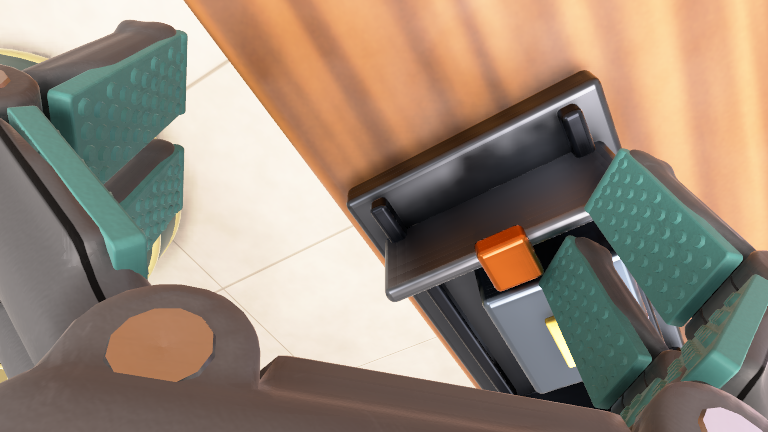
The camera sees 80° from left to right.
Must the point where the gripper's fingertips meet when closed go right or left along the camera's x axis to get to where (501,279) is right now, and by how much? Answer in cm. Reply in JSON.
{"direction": "right", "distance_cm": 3.4}

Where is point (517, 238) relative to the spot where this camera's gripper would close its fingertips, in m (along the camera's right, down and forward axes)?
(0.037, 0.017, 0.005)

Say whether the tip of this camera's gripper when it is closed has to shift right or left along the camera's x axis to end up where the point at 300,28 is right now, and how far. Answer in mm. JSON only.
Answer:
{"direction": "left", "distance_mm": 30}

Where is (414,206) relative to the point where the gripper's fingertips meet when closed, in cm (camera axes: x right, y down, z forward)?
(1.0, 0.7, 4.8)

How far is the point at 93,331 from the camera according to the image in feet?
0.123

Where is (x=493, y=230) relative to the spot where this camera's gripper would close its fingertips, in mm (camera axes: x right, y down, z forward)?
(34, 16, 23)

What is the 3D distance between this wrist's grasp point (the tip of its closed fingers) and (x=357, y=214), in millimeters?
53

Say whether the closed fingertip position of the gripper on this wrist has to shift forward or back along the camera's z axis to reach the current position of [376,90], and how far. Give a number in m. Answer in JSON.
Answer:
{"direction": "forward", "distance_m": 0.037}

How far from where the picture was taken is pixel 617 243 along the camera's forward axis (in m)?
0.116

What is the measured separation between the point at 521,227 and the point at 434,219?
43 millimetres

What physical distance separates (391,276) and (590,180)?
7.3cm

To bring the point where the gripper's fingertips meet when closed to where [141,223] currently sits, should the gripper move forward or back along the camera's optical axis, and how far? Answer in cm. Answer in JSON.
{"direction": "back", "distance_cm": 2.3}

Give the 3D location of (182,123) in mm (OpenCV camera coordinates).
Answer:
(-421, -193, 959)

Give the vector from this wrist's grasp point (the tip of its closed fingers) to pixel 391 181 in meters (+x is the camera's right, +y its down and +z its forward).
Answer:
(0.001, -0.002, 0.044)

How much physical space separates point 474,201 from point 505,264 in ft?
0.122

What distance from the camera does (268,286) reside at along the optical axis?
1.214m

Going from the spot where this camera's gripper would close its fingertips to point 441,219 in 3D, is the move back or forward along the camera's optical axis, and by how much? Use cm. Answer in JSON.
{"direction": "forward", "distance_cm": 4.3}

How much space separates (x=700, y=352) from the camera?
0.219ft

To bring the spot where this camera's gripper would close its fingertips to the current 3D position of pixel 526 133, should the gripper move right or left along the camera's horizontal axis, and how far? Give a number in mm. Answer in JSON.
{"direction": "right", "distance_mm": 47}

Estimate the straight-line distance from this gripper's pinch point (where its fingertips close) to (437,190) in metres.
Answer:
0.048
